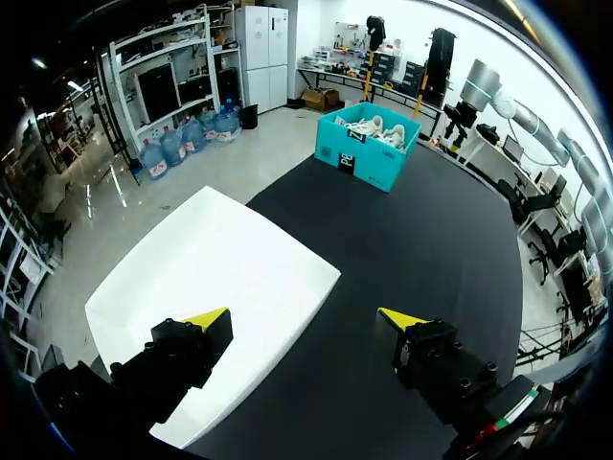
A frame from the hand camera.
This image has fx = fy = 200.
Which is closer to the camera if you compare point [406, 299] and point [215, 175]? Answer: Point [406, 299]
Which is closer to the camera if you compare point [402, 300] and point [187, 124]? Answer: Point [402, 300]
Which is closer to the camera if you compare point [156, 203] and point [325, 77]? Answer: Point [156, 203]
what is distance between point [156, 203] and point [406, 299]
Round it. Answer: 7 ft
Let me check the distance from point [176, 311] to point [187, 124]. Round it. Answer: 8 ft
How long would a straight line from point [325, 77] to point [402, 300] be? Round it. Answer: 13 ft
